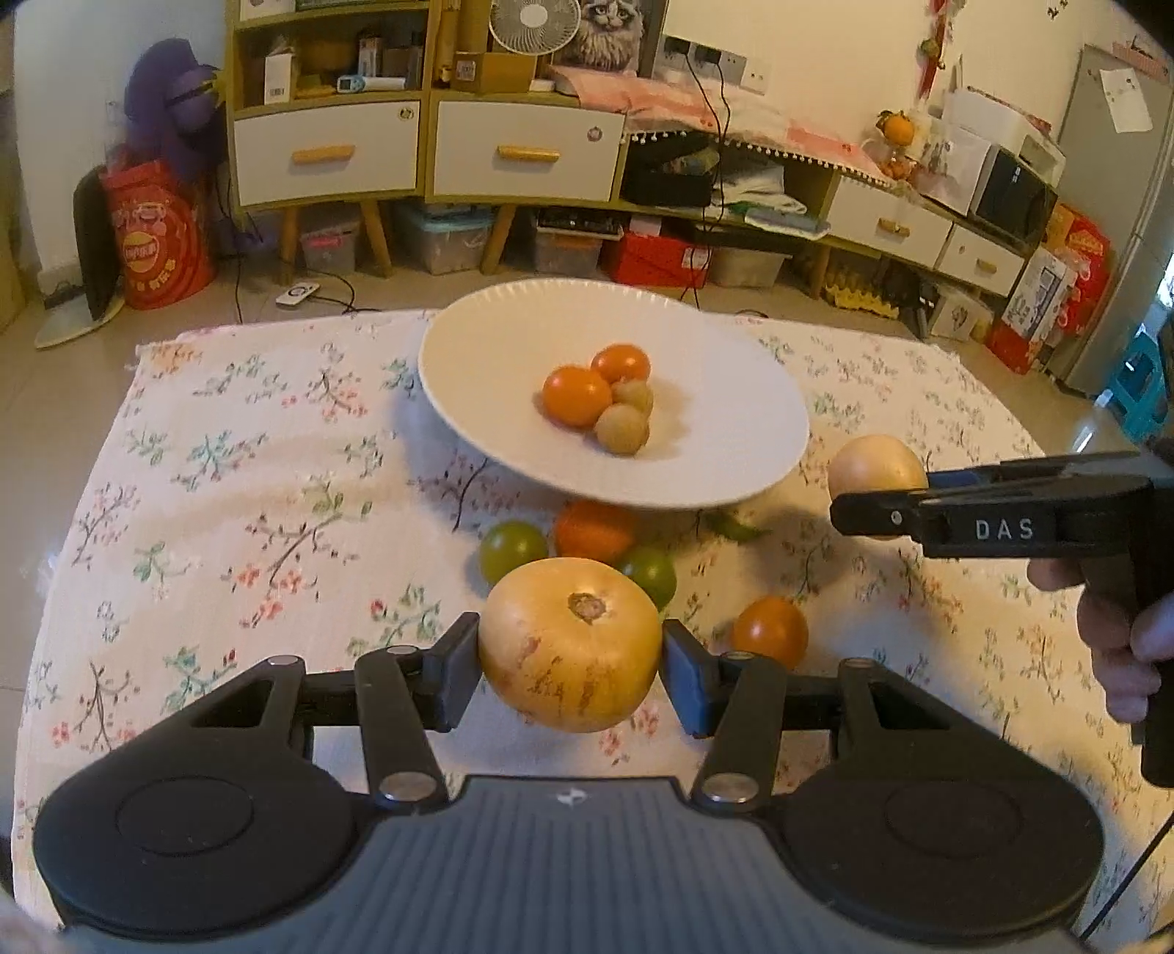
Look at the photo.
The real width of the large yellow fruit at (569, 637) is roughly 4.6 cm.
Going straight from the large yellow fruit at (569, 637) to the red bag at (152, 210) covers 123.2 cm.
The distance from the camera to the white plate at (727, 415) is 29.9 cm.
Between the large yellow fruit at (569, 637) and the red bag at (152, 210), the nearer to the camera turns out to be the large yellow fruit.
